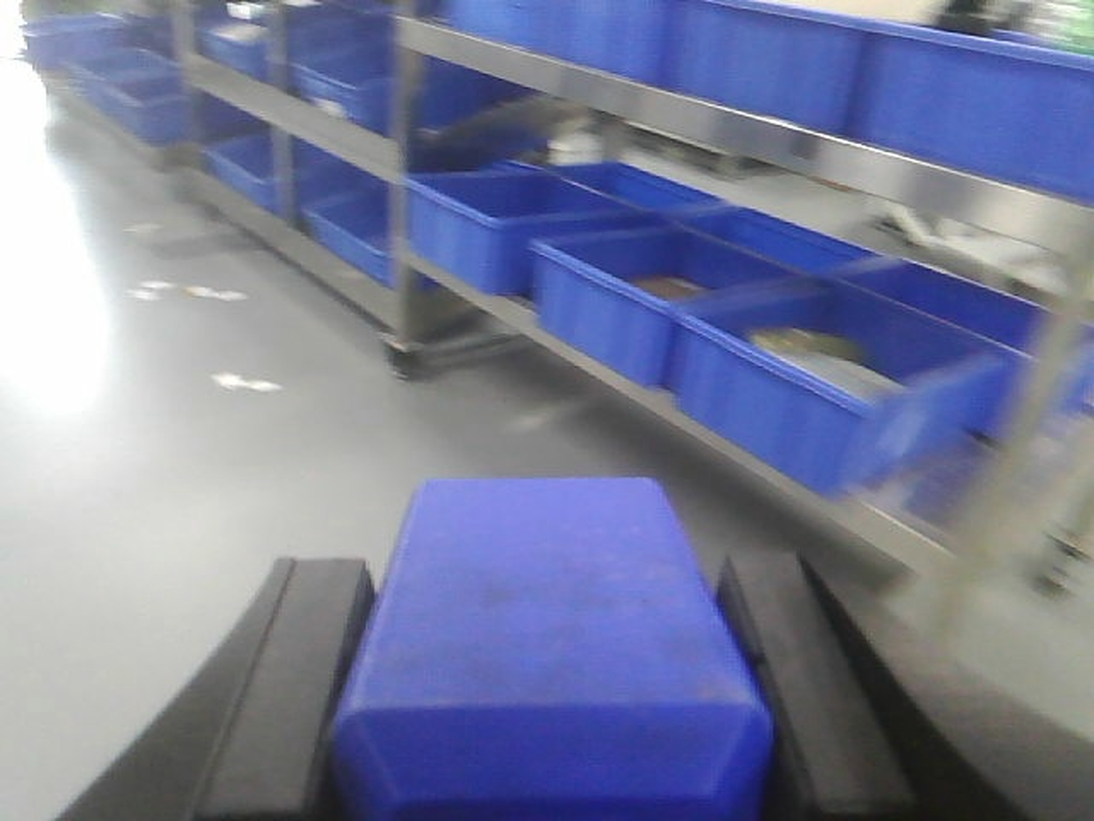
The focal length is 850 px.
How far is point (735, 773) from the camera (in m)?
0.084
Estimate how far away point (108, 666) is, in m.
1.334
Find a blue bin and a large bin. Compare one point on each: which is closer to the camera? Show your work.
Blue bin: pixel (549, 667), depth ≈ 9.0 cm
Large bin: pixel (833, 437), depth ≈ 125.1 cm
Comparison: 9.0 < 125.1
Closer: blue bin
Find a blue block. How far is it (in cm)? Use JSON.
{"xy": [764, 59], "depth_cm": 134.5}
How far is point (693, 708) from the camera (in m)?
0.085
